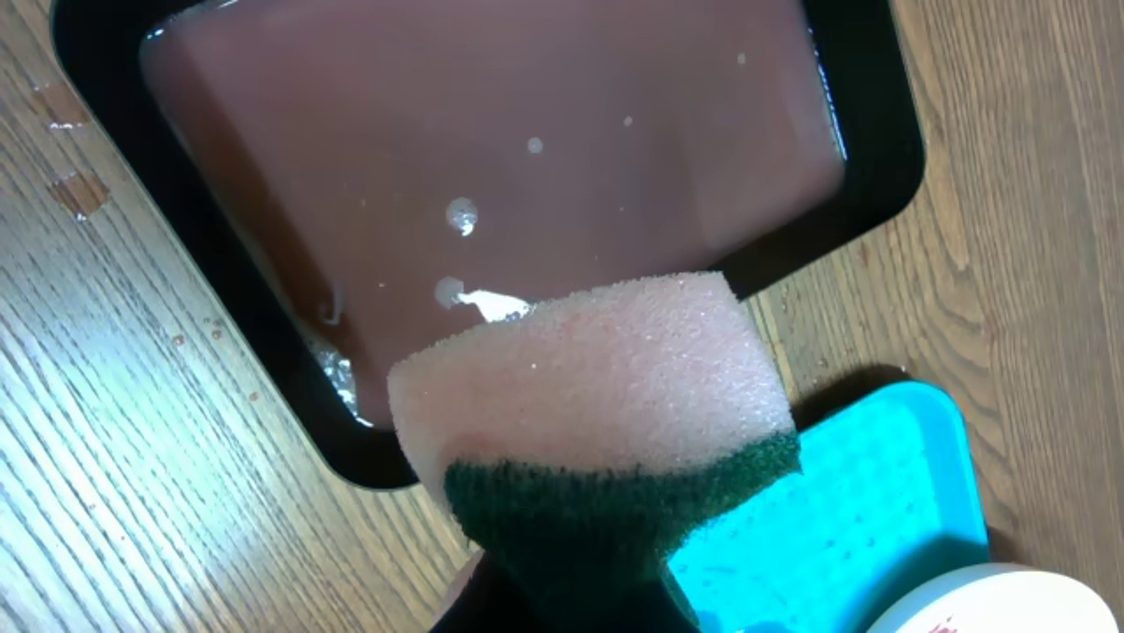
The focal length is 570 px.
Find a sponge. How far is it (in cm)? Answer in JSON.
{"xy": [594, 419], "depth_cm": 7.2}
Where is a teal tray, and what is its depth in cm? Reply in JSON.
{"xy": [801, 563], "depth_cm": 31.5}
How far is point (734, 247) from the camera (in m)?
0.264
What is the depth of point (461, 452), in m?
0.072
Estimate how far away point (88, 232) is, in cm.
20.2
